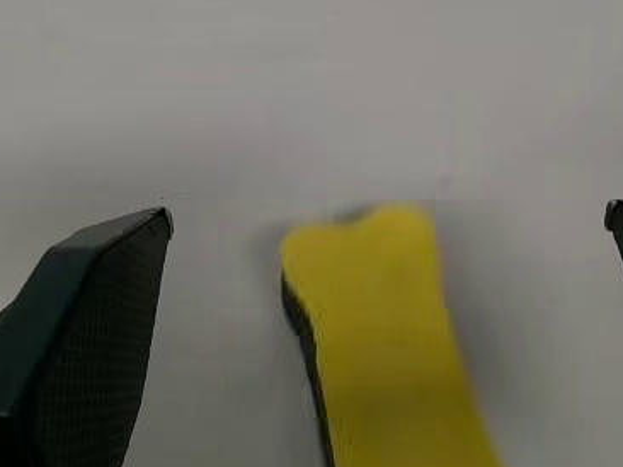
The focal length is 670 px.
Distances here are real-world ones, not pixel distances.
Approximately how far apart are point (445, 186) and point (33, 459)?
124 mm

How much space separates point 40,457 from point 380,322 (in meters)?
0.085

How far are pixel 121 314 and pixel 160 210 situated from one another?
0.077 feet

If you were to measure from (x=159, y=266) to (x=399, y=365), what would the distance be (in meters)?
0.057

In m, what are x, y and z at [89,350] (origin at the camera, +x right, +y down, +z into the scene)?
(-0.024, 0.012, 0.073)

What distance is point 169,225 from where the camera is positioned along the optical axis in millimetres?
106

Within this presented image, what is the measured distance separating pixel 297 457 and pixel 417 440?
0.028m

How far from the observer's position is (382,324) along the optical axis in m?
0.139

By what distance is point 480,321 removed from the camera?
151 millimetres

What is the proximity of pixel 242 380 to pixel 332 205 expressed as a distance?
0.155ft

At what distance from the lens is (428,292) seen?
142 millimetres

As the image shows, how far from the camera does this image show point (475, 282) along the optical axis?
0.155 m

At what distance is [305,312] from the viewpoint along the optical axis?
142 millimetres

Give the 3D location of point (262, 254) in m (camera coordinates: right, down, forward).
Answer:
(-0.011, 0.005, 0.161)

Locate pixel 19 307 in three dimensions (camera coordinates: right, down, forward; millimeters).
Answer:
(-30, 7, 69)

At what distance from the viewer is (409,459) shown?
12.7cm

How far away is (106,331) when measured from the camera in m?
0.078

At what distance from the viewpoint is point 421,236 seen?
0.484ft
